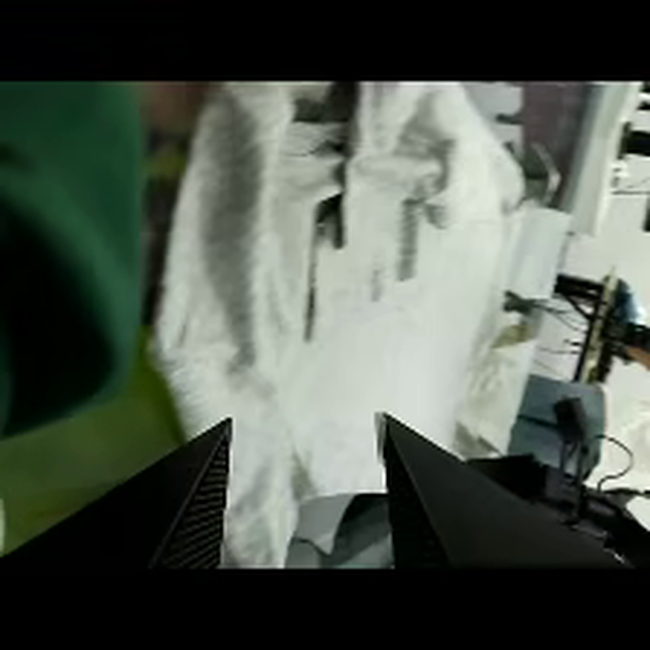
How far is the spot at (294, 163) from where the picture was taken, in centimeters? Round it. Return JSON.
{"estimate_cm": 38}
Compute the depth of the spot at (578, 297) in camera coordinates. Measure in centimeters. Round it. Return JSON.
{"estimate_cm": 296}
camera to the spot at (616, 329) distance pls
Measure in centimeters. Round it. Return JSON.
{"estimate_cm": 275}
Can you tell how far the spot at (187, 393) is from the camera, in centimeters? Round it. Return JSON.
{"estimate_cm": 33}
